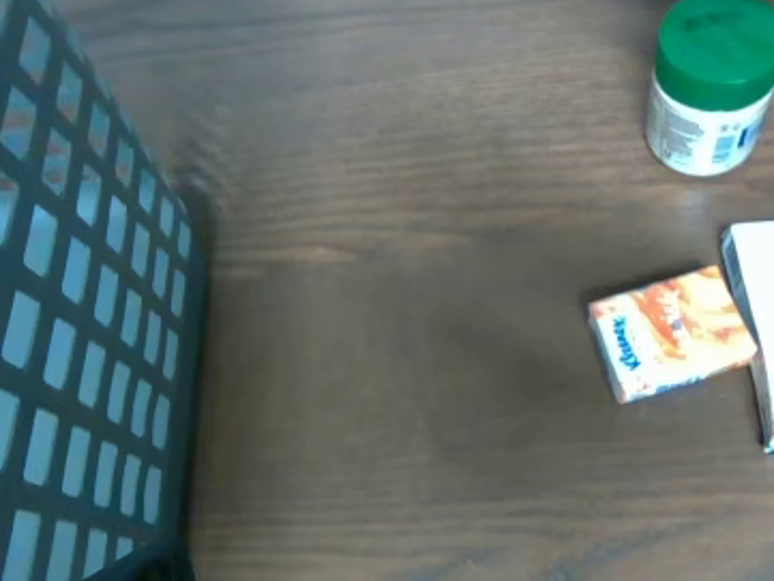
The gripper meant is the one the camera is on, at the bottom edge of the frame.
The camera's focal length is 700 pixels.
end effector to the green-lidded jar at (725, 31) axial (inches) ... 12.9
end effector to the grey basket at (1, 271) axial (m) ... 0.150
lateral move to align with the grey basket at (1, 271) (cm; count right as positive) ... -16.6
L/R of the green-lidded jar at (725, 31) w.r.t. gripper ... right
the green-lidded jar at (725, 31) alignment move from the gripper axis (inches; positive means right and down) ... 5.0, -2.1
